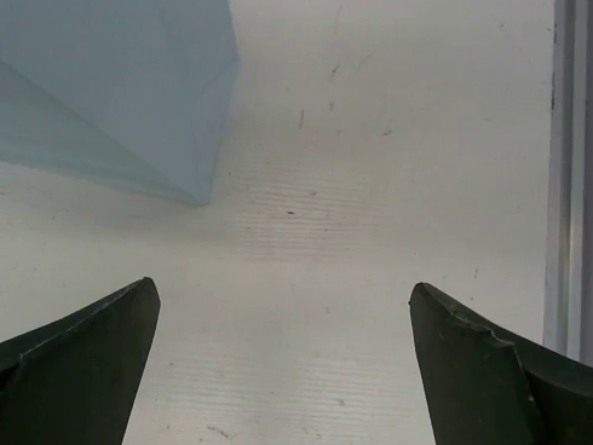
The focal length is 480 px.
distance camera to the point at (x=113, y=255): 0.335 m.
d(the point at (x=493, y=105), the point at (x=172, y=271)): 0.266 m.
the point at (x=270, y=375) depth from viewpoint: 0.333 m.
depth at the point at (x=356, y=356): 0.336 m.
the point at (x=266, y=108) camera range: 0.348 m.
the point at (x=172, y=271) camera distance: 0.335 m.
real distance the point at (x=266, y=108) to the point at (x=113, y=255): 0.152 m.
